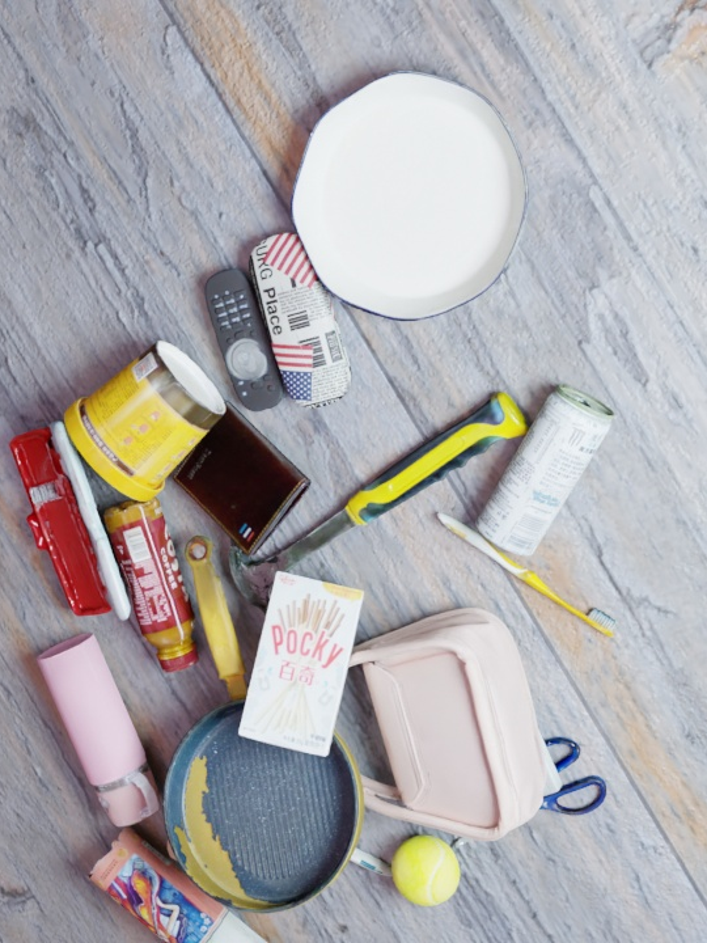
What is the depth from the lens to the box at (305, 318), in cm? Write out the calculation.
Edges: (276, 234), (322, 404)
Physical size across the view: about 16.2 cm
Size in the image = sqrt((322 - 276)^2 + (404 - 234)^2) = 176 px
Focal length: about 1200 px
Depth = focal length * physical size / size in the image = 1200 * 16.2 / 176 = 110.5 cm
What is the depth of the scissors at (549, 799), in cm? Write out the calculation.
Edges: (563, 736), (458, 850)
Physical size across the view: about 14.8 cm
Size in the image = sqrt((563 - 458)^2 + (850 - 736)^2) = 155 px
Depth = focal length * physical size / size in the image = 1200 * 14.8 / 155 = 114.6 cm
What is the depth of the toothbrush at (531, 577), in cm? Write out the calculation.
Edges: (437, 517), (615, 631)
Physical size across the view: about 19.2 cm
Size in the image = sqrt((615 - 437)^2 + (631 - 517)^2) = 211 px
Depth = focal length * physical size / size in the image = 1200 * 19.2 / 211 = 109.2 cm
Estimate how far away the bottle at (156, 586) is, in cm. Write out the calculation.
Edges: (128, 501), (182, 669)
Physical size across the view: about 17.7 cm
Size in the image = sqrt((182 - 128)^2 + (669 - 501)^2) = 176 px
Depth = focal length * physical size / size in the image = 1200 * 17.7 / 176 = 120.7 cm
